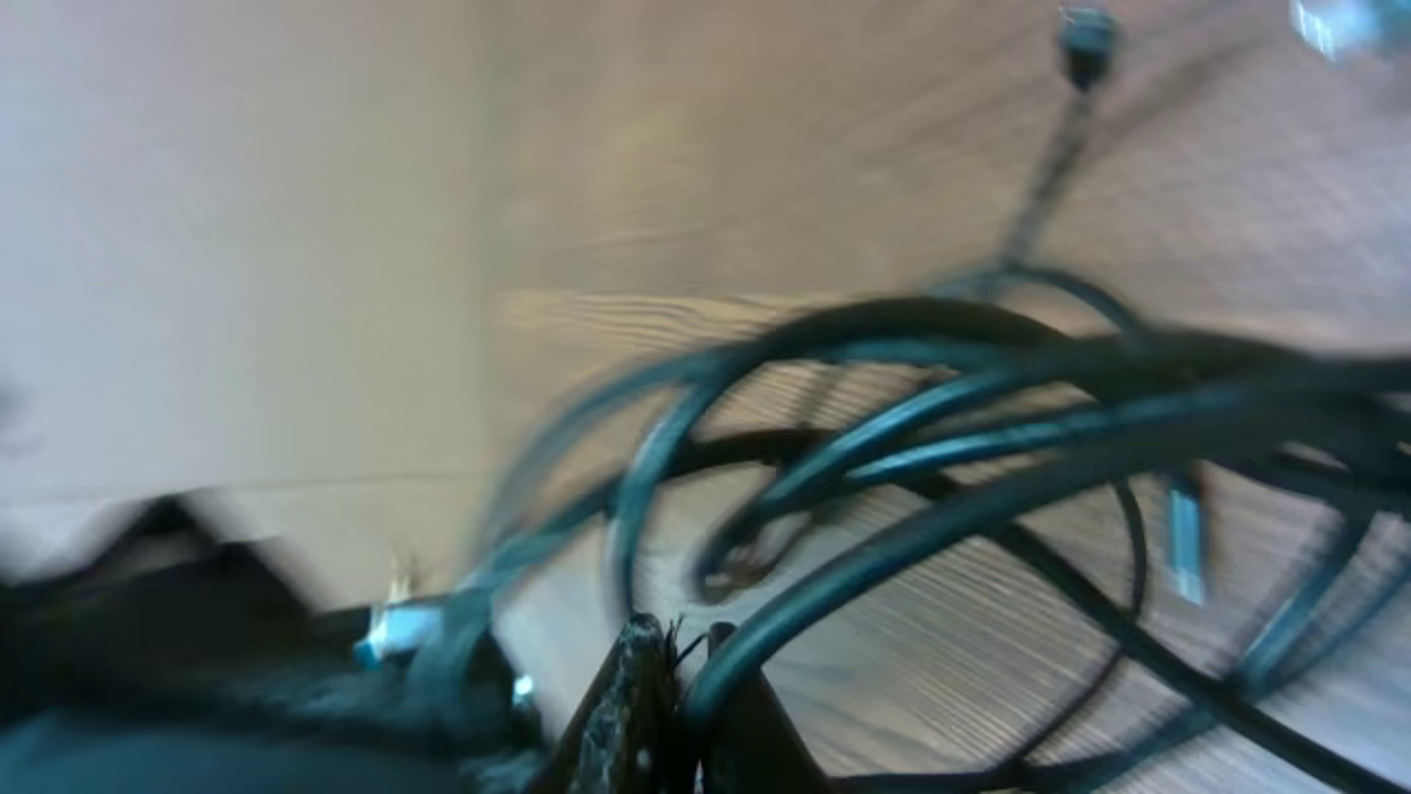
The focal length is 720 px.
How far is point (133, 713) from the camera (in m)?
0.106
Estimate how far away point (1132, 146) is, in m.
0.203
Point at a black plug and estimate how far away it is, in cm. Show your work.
Location: (1090, 34)
Opposite edges: (1061, 49), (1116, 49)
Span in the image = 1116 - 1061 = 55 px
True span ≈ 1.6 cm
Distance = focal length * true span / span in the image = 720 * 1.6 / 55 = 20.9 cm
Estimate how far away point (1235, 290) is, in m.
0.181
